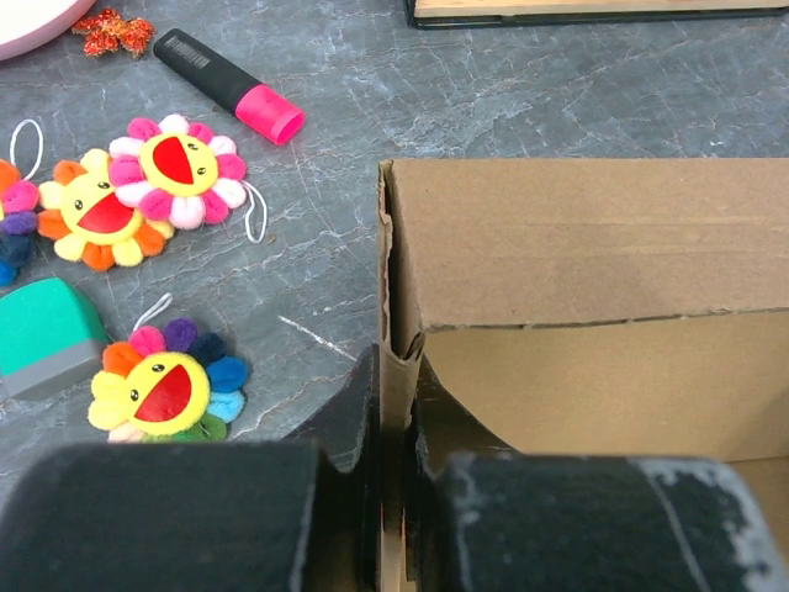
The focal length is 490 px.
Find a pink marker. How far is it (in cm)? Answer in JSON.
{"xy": [237, 91], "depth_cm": 28.5}
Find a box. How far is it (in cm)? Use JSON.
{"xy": [596, 305], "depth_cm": 9.4}
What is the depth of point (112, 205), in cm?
25.3
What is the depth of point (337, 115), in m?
0.305
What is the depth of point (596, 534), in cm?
3.1
